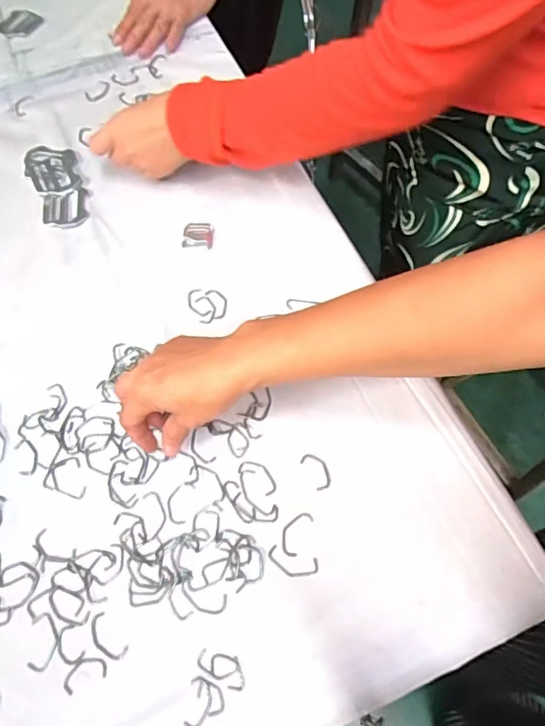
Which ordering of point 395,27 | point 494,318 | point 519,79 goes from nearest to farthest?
1. point 494,318
2. point 395,27
3. point 519,79

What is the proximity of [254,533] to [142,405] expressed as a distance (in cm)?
13.5

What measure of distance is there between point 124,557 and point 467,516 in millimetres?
273

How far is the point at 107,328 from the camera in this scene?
511 millimetres

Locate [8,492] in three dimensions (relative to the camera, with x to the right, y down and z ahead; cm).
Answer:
(-21.9, 10.8, 44.6)

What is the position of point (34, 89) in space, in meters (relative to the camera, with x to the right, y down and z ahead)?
(-0.295, -0.340, 0.665)

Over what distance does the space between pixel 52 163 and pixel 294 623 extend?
1.758 feet

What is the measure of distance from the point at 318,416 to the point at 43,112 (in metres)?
0.504

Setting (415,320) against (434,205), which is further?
(434,205)

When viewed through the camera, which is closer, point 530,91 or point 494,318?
point 494,318

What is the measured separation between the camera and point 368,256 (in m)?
1.617

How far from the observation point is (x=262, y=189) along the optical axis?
585 mm

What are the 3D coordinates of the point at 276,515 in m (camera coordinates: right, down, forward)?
(0.004, 0.123, 0.432)

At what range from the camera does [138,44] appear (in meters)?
0.702

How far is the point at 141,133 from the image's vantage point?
0.529 meters

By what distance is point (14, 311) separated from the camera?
53.1 cm

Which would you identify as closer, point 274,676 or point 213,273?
point 274,676

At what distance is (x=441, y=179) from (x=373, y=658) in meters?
0.453

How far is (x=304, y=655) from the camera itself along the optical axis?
1.267ft

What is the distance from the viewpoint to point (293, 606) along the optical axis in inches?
15.79

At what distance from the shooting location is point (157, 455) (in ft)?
1.492

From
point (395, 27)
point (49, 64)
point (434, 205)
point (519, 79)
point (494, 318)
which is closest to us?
point (494, 318)

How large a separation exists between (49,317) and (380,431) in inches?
13.20
